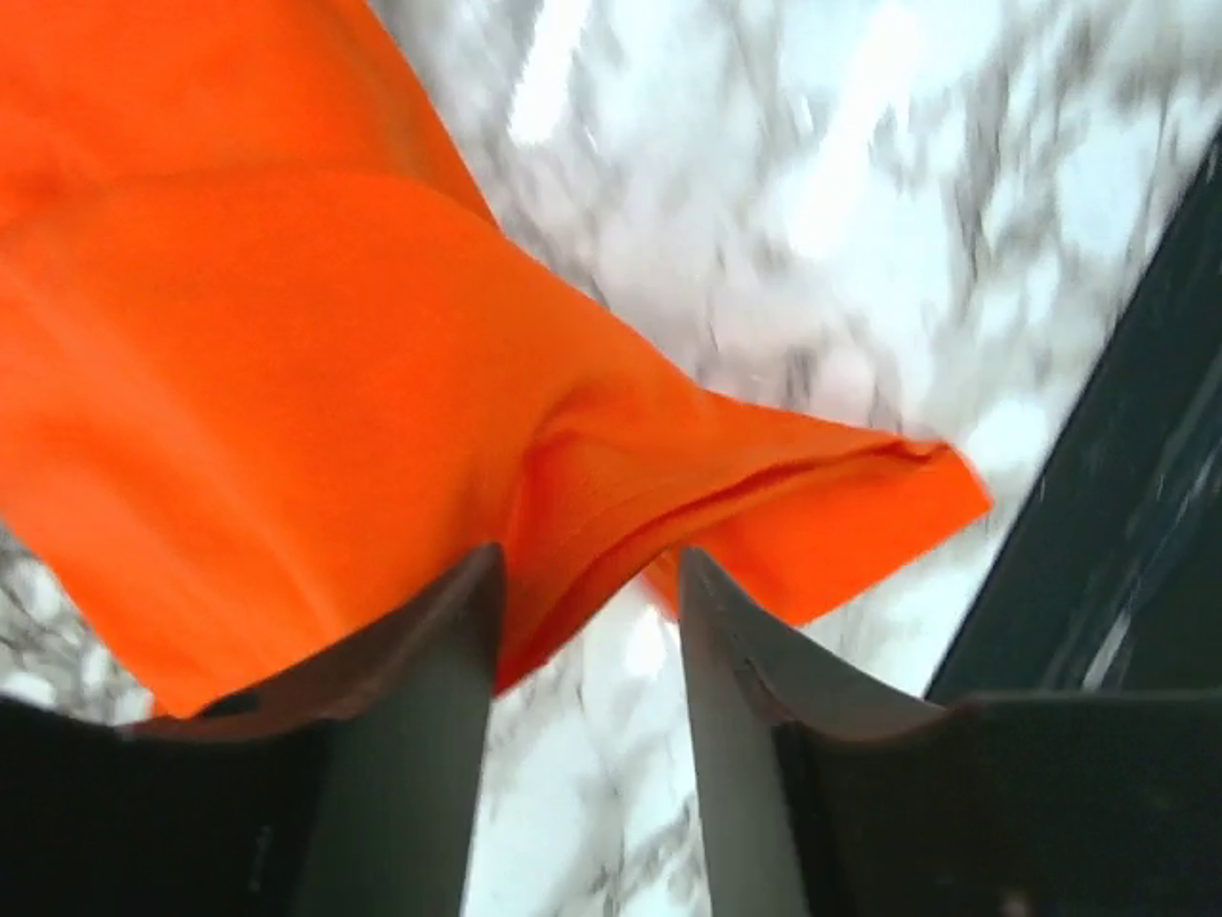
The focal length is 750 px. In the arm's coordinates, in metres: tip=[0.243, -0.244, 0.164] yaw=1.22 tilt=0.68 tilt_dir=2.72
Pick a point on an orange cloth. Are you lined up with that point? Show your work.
Orange cloth: pixel (291, 381)
Where the gripper would land if lowered straight down: (580, 475)
Offset right in the image ≈ -0.082 m
Offset up in the image ≈ 0.032 m
Image right, in the arm's axes = (cos(yaw), sin(yaw)) = (cos(1.22), sin(1.22)) = (0.344, 0.939)
Image up, in the arm's axes = (-sin(yaw), cos(yaw)) = (-0.939, 0.344)
Move = offset right × image right + offset up × image up = -0.082 × (0.344, 0.939) + 0.032 × (-0.939, 0.344) = (-0.058, -0.066) m
Target = tip + move = (0.243, -0.244) + (-0.058, -0.066) = (0.185, -0.310) m
Distance to move = √((-0.058)² + (-0.066)²) = 0.088 m
Lined up (within 0.02 m)? 0.088 ≥ 0.02, so no
